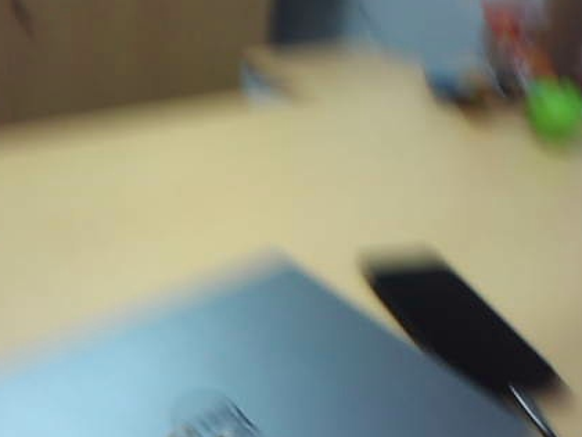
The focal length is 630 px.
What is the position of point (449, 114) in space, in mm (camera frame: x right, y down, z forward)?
(260, -171, 1048)

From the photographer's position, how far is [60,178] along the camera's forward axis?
656 mm

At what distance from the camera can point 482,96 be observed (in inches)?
42.61

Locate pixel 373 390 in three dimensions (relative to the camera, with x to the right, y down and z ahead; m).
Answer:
(0.052, 0.109, 0.405)

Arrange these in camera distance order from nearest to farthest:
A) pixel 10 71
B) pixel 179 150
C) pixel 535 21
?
pixel 179 150 < pixel 535 21 < pixel 10 71

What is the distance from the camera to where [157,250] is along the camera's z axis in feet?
1.82

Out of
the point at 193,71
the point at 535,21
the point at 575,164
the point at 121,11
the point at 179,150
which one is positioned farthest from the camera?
the point at 193,71

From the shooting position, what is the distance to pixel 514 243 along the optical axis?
66.0 centimetres

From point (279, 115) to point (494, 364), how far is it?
564 mm

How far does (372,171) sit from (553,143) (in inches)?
13.64

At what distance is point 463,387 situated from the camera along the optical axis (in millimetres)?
419

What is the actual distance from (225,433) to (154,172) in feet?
1.31

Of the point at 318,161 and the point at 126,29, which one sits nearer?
the point at 318,161

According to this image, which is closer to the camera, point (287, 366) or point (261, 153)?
point (287, 366)

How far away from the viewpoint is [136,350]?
1.328ft

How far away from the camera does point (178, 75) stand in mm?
1763

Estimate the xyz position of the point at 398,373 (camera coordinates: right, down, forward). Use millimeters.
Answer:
(71, 103, 422)

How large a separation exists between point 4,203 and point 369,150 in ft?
1.52

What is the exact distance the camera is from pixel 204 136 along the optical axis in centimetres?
82.0

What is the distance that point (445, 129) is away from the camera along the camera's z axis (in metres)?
0.97

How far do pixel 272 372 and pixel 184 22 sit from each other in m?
1.49

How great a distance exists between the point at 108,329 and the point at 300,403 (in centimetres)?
15.6

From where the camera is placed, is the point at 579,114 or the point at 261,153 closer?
the point at 261,153
